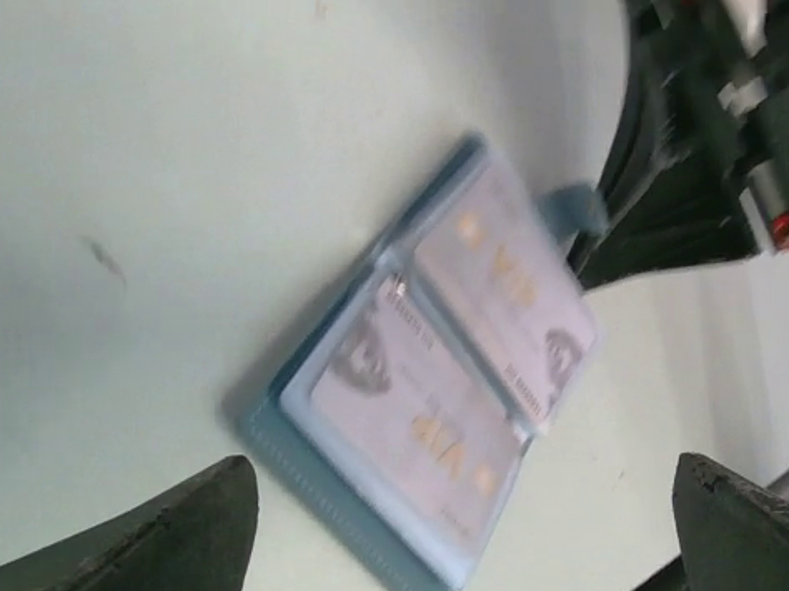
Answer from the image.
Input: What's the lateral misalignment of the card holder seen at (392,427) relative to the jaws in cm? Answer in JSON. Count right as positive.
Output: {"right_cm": -2.3}
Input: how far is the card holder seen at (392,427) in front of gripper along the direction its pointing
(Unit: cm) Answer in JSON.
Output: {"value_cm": 5.3}
